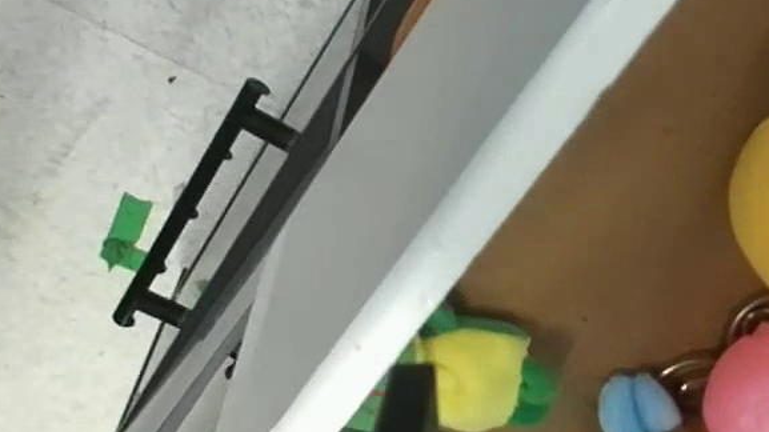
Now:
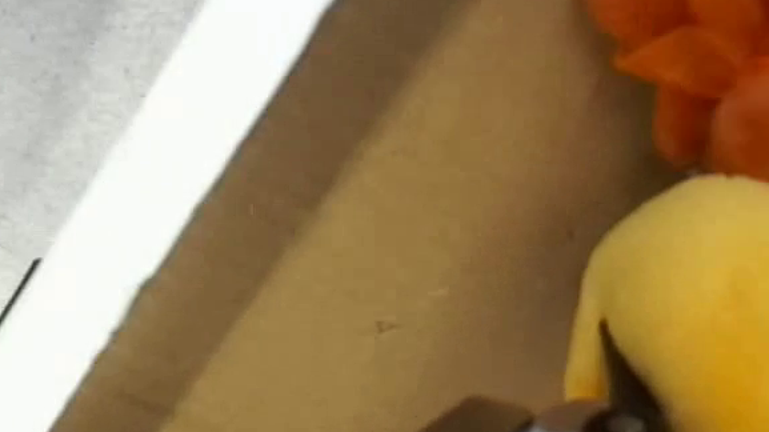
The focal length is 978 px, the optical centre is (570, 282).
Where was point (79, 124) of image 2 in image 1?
out of view
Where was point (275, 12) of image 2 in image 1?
out of view
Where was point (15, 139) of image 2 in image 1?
out of view
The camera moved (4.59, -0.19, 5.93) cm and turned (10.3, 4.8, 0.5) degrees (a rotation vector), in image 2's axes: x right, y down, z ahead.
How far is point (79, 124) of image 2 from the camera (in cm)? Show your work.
Same point in image 1: out of view, so can't triangulate
Depth: about 71.5 cm
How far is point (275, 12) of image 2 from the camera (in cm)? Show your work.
Same point in image 1: out of view, so can't triangulate
Depth: about 12.2 cm
